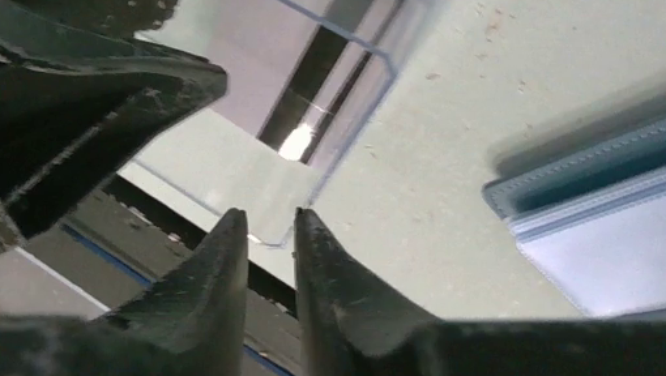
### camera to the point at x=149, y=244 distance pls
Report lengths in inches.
Estimated at 13.6in.

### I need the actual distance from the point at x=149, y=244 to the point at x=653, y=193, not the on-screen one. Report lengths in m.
Somewhere around 0.268m.

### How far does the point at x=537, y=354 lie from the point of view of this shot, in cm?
I'd say 3.5cm.

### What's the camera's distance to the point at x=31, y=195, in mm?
About 149mm.

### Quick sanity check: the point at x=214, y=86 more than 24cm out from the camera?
No

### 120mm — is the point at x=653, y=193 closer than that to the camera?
No

